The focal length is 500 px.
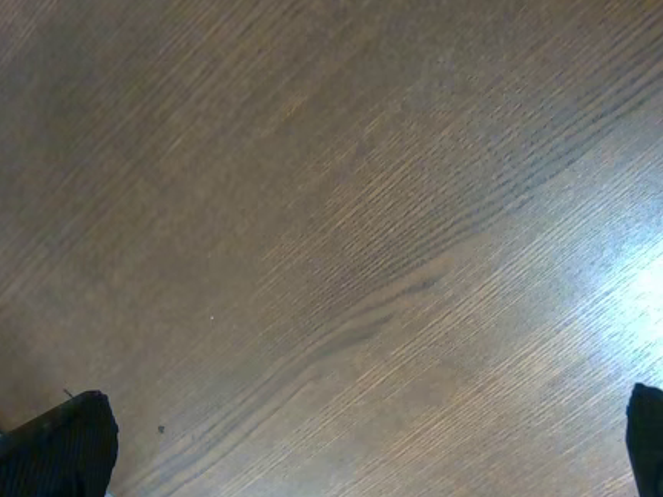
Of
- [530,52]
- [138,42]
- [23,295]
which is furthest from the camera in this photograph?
[23,295]

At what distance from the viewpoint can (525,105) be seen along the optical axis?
282 mm

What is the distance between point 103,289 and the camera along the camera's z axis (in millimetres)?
332

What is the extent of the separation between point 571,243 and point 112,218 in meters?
0.286

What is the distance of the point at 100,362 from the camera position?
343mm

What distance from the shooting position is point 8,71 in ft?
1.015

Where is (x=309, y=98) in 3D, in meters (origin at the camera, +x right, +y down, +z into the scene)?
(-0.013, -0.089, 0.294)

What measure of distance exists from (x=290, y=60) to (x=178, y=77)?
69 millimetres

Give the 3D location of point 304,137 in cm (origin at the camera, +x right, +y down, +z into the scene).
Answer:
(-1.6, -6.7, 29.9)

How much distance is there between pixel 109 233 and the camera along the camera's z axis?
1.063 ft

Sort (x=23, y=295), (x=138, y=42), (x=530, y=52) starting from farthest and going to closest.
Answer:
(x=23, y=295)
(x=138, y=42)
(x=530, y=52)

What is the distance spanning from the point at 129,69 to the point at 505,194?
0.782ft

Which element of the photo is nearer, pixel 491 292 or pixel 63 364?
pixel 491 292

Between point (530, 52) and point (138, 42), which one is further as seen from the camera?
point (138, 42)

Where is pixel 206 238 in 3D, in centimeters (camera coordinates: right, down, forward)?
(-7.8, -0.6, 31.8)

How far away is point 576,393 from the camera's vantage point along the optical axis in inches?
12.37

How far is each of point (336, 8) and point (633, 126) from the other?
18.5cm

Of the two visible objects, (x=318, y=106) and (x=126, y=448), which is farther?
(x=126, y=448)

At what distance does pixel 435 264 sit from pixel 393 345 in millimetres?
59

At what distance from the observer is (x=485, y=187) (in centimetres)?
29.4

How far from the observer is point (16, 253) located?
0.333 m

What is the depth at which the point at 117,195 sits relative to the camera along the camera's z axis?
12.53 inches

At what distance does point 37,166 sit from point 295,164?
165mm
